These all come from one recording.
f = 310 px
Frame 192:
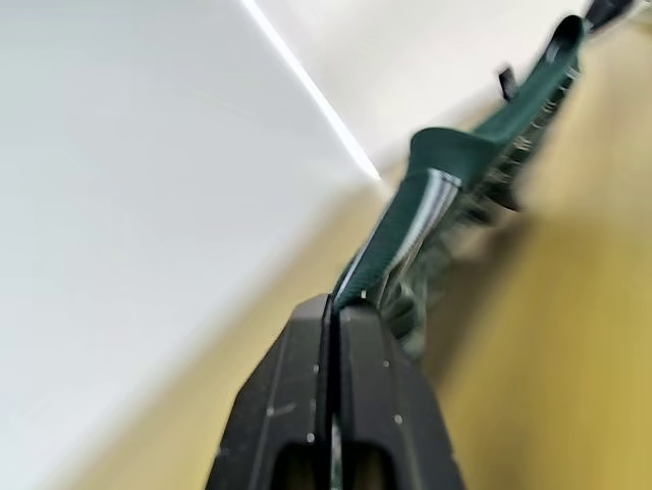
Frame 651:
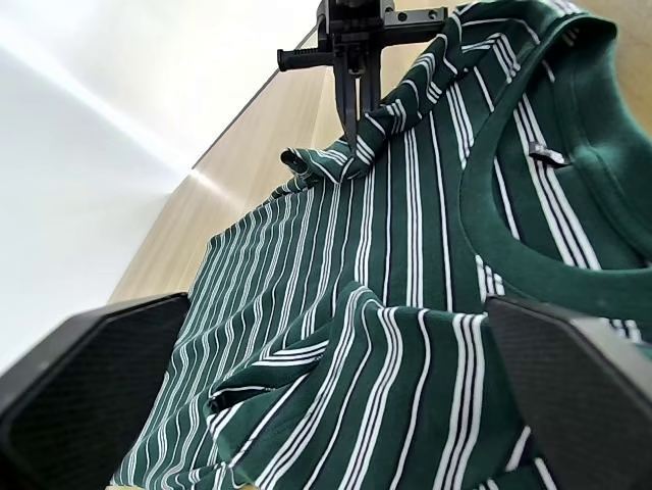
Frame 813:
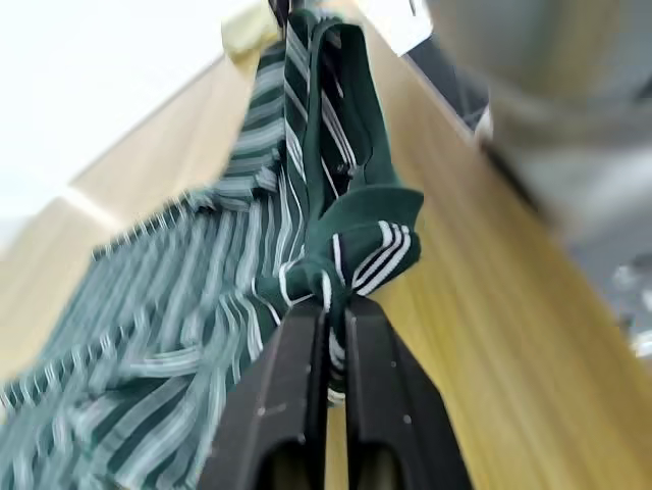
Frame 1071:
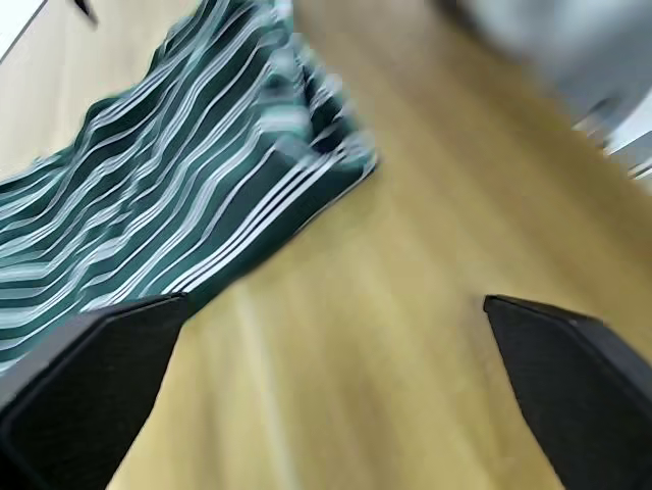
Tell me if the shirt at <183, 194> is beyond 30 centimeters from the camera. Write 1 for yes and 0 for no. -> 0
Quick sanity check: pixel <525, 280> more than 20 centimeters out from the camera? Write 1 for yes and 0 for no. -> 0
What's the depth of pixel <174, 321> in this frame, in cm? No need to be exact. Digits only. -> 9
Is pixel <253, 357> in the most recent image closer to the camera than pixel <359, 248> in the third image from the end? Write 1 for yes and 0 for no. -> 1
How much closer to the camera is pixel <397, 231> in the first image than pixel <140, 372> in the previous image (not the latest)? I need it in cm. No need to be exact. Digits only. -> 7
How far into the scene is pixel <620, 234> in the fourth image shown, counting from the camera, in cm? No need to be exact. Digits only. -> 9
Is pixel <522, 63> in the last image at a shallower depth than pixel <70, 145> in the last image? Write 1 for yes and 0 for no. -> 1
